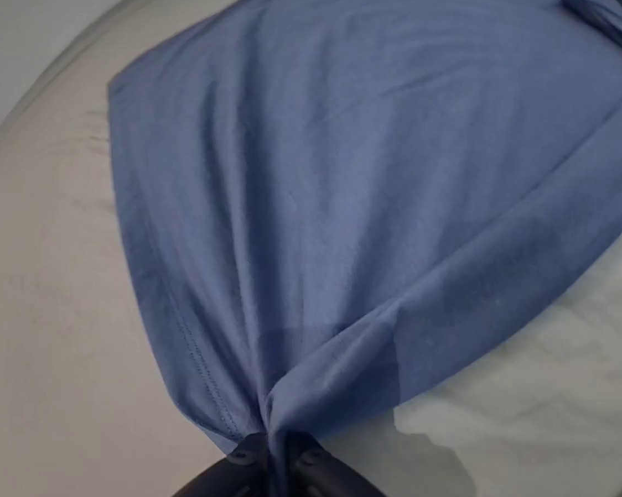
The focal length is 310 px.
Which is closer to where the photo was taken from, pixel (468, 230) or pixel (183, 136)? pixel (468, 230)
Which is closer to where the photo was taken from, pixel (219, 393) or pixel (467, 78)? pixel (219, 393)
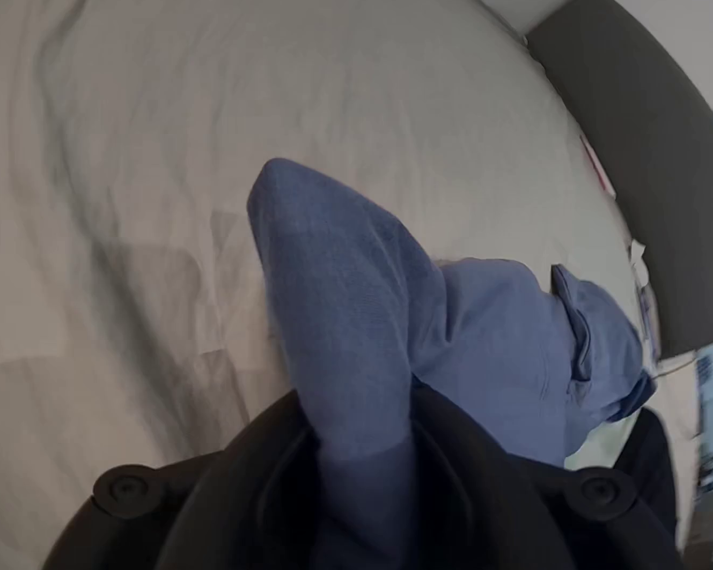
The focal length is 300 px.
Which is closer to where the photo was taken from, pixel (233, 127) or pixel (388, 94)? pixel (233, 127)
Which is closer to where the photo was taken from, pixel (141, 157) or pixel (299, 17)? pixel (141, 157)
